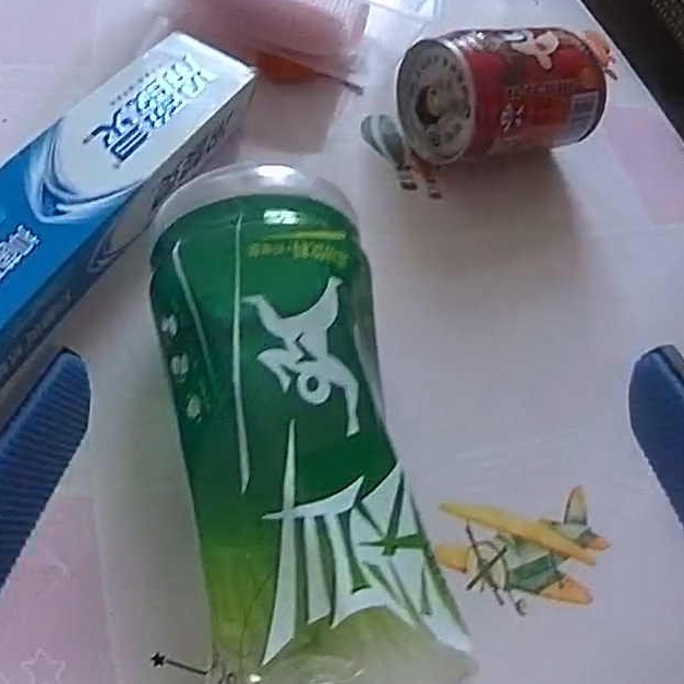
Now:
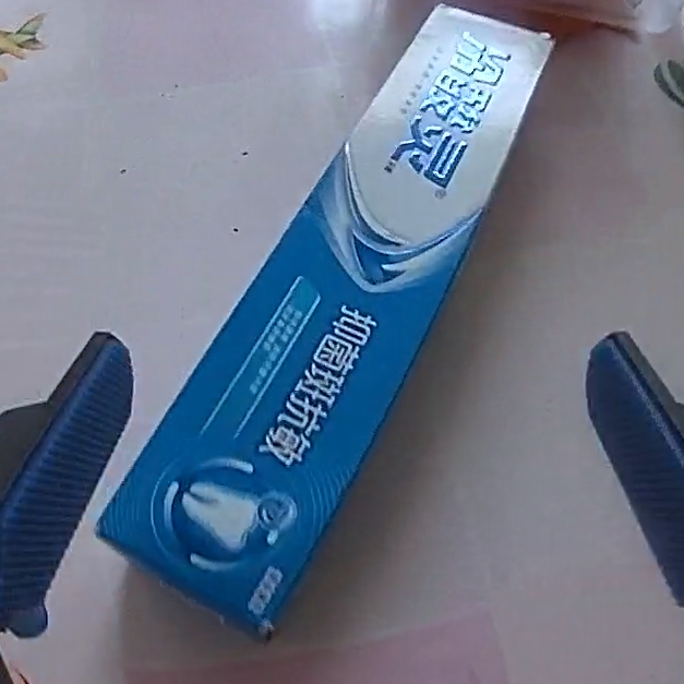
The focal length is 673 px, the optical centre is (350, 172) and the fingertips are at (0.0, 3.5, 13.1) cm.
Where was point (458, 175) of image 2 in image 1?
[134, 155]
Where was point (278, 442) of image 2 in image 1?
out of view
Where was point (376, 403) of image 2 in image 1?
[22, 295]
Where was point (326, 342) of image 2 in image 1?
[1, 247]
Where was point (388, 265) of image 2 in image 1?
[60, 205]
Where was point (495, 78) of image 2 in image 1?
[194, 93]
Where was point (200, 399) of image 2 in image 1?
out of view
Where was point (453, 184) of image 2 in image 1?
[127, 161]
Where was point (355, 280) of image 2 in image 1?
[33, 211]
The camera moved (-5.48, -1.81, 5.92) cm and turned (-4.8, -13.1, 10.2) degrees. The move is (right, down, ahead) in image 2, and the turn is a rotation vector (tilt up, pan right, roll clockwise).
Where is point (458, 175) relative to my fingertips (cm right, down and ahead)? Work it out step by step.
In image 1: (134, 155)
Lens distortion: small
Without the rotation = (134, 155) rotated by (4.8, 13.1, -10.2) degrees = (289, 124)
Shift in x = 289 - 458 = -169 px
Pixels from centre = 289 - 350 = -61 px
Depth = (focal length * move right - pixels from centre * move ahead) / shift = (673 * (-5.48) - (-61) * 5.92) / (-169) = (-3688.04 - (-361.12)) / (-169) = -3326.92 / (-169) = 19.7 cm
Right of the camera = (x - centre x) * depth / focal length = (458 - 350) * 19.7 / 673 = 3.2 cm
Down from the camera = (y - centre y) * depth / focal length = (175 - 172) * 19.7 / 673 = 0.1 cm
From the fingertips = (right, down, depth) - fingertips = (3.2, 0.1, 19.7) - (0.0, 3.5, 13.1) = (3.2, -3.4, 6.6) cm
Would closing now pinch that exact spot? no
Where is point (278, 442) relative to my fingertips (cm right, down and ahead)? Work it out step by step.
In image 1: out of view, so can't triangulate
Depth ≈ 14.1 cm
Right of the camera ≈ -1.6 cm
Down from the camera ≈ 6.0 cm
From the fingertips = (right, down, depth) - fingertips = (-1.6, 6.0, 14.1) - (0.0, 3.5, 13.1) = (-1.6, 2.5, 1.0) cm
Would closing now pinch that exact spot? no
